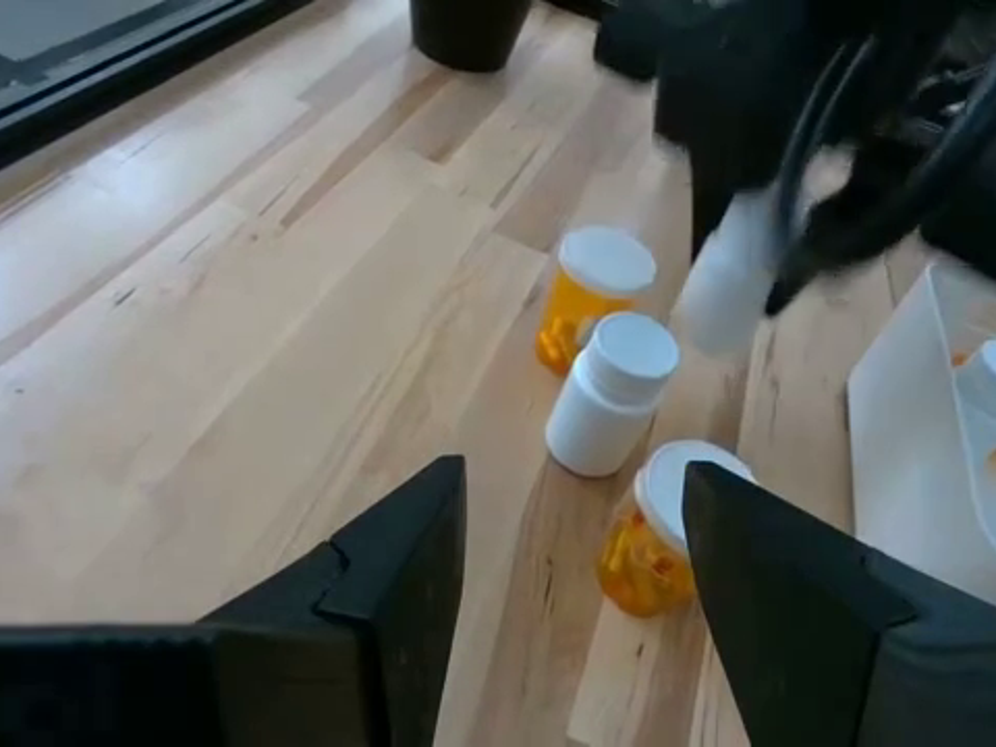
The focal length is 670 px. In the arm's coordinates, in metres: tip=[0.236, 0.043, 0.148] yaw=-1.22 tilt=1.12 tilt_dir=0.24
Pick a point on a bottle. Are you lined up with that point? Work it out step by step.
Bottle: at (609, 401)
Spot straight below the gripper: below the image
Gap right in the image ≈ 0.048 m
Gap up in the image ≈ 0.121 m
Image right, in the arm's axes = (cos(yaw), sin(yaw)) = (cos(-1.22), sin(-1.22)) = (0.344, -0.939)
Image up, in the arm's axes = (-sin(yaw), cos(yaw)) = (0.939, 0.344)
Move = gap right × image right + gap up × image up = 0.048 × (0.344, -0.939) + 0.121 × (0.939, 0.344) = (0.130, -0.003) m
Target = tip + move = (0.236, 0.043) + (0.130, -0.003) = (0.366, 0.040) m
Length of the move = √(0.130² + (-0.003)²) = 0.130 m
Lined up (within 0.02 m)? 0.130 ≥ 0.02, so no
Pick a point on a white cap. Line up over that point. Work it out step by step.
White cap: at (609, 262)
Spot straight below the gripper: below the image
Gap right in the image ≈ 0.049 m
Gap up in the image ≈ 0.192 m
Image right, in the arm's axes = (cos(yaw), sin(yaw)) = (cos(-1.22), sin(-1.22)) = (0.344, -0.939)
Image up, in the arm's axes = (-sin(yaw), cos(yaw)) = (0.939, 0.344)
Move = gap right × image right + gap up × image up = 0.049 × (0.344, -0.939) + 0.192 × (0.939, 0.344) = (0.197, 0.020) m
Target = tip + move = (0.236, 0.043) + (0.197, 0.020) = (0.433, 0.063) m
Length of the move = √(0.197² + 0.020²) = 0.198 m
Already lined up (within 0.02 m)? 0.198 ≥ 0.02, so no
